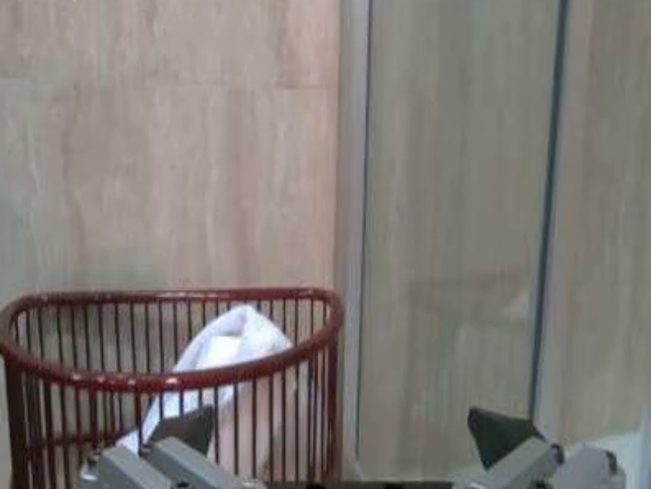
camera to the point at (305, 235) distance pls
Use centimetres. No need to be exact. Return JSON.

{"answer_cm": 73}

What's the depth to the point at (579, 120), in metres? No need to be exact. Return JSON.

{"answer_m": 0.37}

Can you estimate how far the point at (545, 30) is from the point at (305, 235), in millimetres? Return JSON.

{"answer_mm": 407}

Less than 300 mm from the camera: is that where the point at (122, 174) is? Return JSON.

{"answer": false}

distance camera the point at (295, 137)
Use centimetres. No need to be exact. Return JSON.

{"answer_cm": 71}

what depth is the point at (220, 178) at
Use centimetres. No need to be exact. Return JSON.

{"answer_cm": 69}

